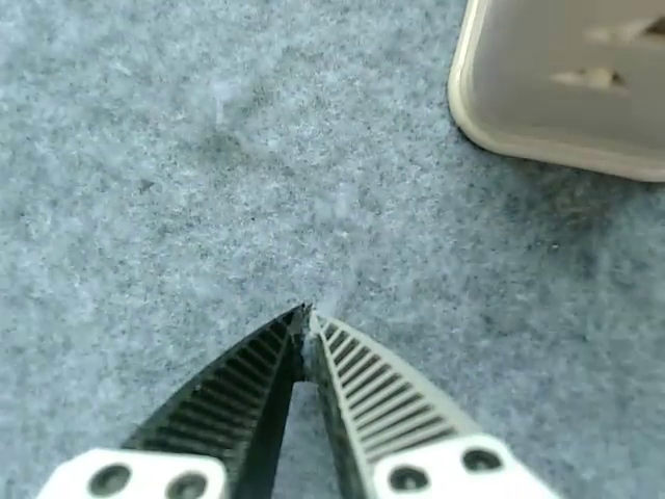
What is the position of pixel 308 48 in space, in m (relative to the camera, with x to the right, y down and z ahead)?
(-0.005, -0.065, 0.158)

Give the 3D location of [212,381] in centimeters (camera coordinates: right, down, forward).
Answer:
(-2.5, 3.0, 10.5)

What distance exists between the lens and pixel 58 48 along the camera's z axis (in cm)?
16.2

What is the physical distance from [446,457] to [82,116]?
152 mm

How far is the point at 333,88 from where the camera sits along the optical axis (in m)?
0.156

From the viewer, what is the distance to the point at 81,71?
6.34 inches

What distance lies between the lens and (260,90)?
156 mm

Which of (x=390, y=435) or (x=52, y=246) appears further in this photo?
(x=52, y=246)

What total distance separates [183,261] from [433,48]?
0.352 ft

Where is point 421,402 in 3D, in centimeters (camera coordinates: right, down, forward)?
(2.0, 3.2, 9.6)

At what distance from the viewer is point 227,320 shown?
15.0 cm

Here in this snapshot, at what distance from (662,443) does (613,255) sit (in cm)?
5.7

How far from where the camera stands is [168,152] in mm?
157

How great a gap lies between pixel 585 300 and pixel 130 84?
162 mm

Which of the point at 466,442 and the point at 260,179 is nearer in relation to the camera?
the point at 466,442

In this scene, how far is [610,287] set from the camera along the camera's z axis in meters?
0.145

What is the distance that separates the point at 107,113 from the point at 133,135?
0.47 inches

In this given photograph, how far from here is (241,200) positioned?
0.155 m

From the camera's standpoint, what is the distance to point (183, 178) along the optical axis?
157 millimetres

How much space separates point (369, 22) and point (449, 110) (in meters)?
0.040
